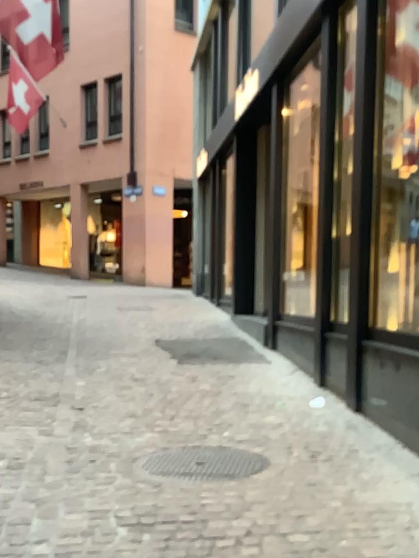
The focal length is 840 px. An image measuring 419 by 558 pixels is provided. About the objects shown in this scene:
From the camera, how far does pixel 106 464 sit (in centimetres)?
439

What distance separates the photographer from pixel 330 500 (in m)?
3.82

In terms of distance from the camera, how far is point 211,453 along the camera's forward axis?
462 cm

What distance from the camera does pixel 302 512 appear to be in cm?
367

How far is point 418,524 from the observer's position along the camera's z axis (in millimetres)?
3509

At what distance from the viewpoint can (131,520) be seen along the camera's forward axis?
356cm
